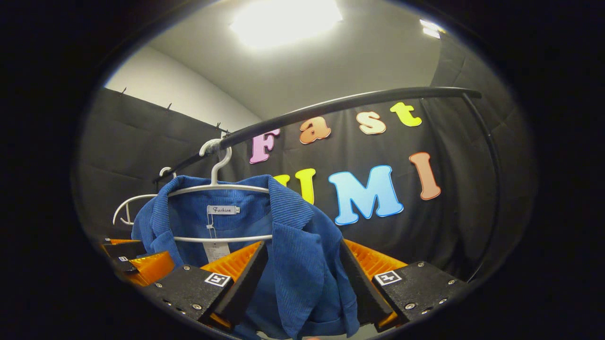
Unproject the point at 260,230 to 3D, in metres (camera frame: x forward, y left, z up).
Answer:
(0.231, 0.073, -0.110)

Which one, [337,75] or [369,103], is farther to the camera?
[337,75]

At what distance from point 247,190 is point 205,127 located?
4.484ft

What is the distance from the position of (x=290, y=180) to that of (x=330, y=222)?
2.242ft

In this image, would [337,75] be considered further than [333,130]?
Yes

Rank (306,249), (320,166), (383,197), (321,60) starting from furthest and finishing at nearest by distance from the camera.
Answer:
(321,60) → (320,166) → (383,197) → (306,249)

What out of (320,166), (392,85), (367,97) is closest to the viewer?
(367,97)

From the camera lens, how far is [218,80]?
5.401ft

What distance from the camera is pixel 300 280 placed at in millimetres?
172

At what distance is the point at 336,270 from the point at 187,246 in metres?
0.280

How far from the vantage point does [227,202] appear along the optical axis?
23.2 centimetres

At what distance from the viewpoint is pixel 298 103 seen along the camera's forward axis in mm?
2514

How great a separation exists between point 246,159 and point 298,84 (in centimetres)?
182.0

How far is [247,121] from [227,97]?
0.729 metres

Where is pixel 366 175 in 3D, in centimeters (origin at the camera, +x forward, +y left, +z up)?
(75.4, -33.5, -1.2)

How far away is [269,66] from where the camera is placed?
1602 mm

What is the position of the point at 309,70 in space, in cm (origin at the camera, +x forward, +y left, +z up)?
(177.0, -8.8, 175.7)

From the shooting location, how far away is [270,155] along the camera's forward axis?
106.7cm

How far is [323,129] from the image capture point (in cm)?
97.4

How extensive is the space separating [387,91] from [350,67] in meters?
2.427

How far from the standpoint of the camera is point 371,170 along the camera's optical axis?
2.462 feet

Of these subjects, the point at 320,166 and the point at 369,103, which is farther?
the point at 320,166

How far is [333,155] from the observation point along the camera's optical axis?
34.43 inches
